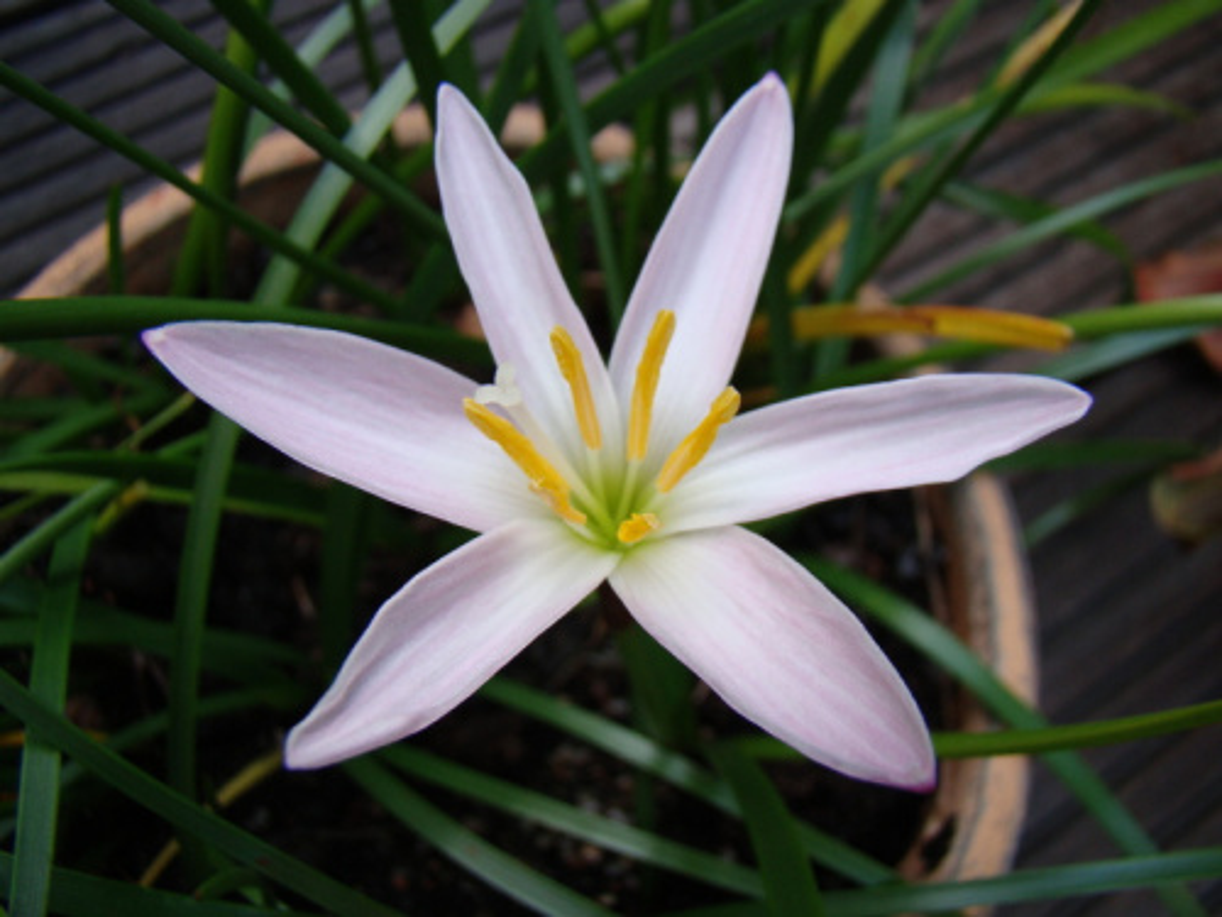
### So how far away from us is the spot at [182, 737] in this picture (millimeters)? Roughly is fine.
141

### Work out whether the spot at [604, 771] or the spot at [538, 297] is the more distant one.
spot at [604, 771]

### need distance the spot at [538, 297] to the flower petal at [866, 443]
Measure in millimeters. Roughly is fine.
30

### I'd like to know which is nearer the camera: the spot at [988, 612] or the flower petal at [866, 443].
flower petal at [866, 443]

